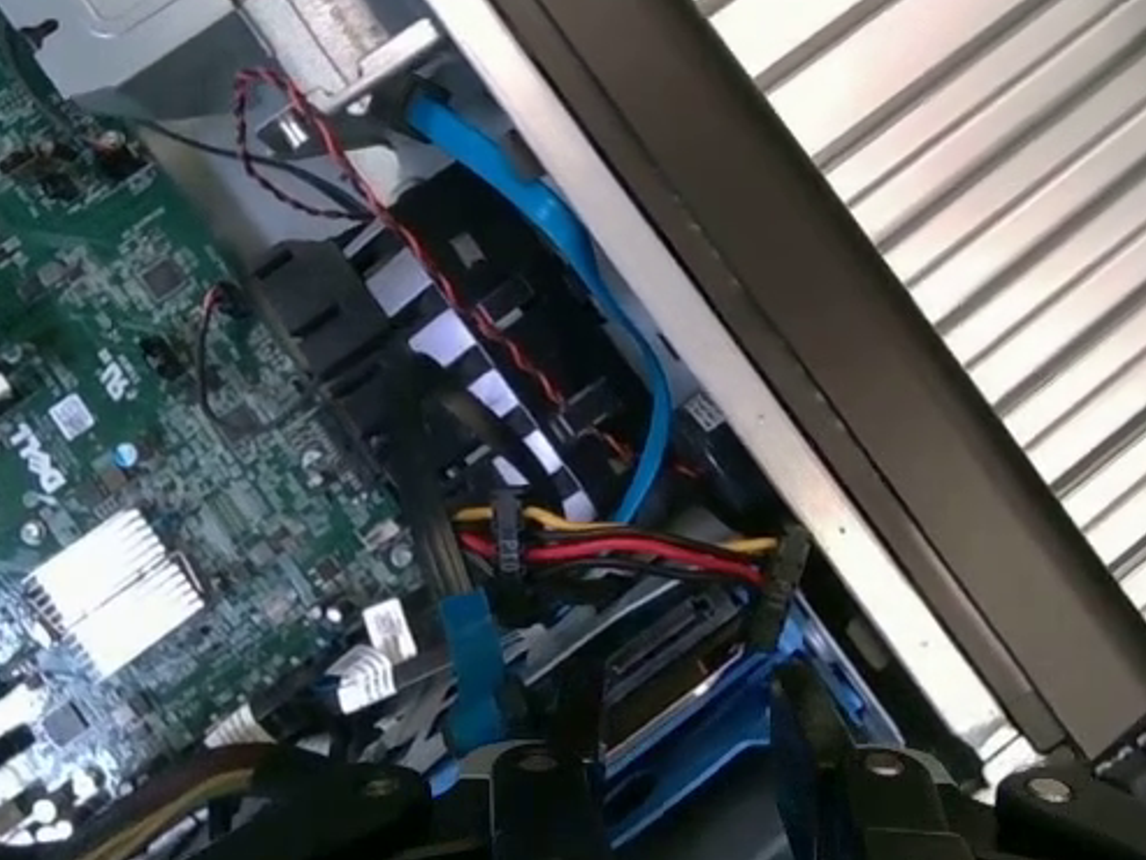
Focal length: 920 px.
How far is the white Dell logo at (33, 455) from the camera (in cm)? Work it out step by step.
Physical size ≈ 2.6 cm
Edges: (16, 429), (56, 489)
Size in the image = √((56 − 16)² + (489 − 429)²) = 72 px
Distance from the camera = focal length × physical size / size in the image = 920 × 2.6 / 72 = 33.2 cm
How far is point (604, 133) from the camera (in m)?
0.186
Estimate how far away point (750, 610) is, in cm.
18.8
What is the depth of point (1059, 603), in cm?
18.5
